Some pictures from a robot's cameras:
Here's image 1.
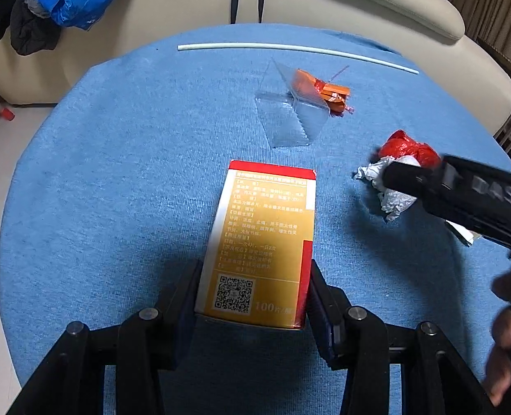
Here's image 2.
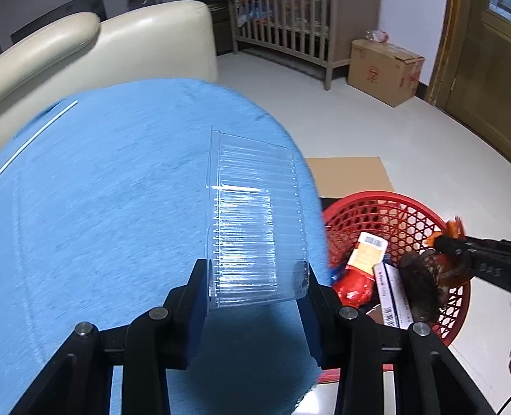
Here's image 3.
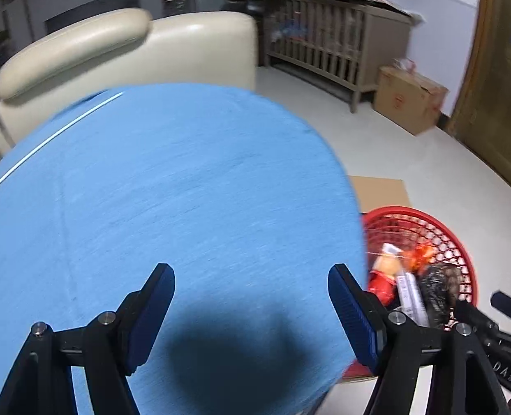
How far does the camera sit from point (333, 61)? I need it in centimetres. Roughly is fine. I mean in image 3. 168
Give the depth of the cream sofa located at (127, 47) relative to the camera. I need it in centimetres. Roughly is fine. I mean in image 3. 56
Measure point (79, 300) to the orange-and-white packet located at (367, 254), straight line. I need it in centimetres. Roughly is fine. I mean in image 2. 37
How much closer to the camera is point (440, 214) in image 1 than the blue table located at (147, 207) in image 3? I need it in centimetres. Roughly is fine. 19
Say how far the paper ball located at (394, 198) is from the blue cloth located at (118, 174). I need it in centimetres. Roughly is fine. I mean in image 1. 22
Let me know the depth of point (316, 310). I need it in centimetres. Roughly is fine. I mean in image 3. 22
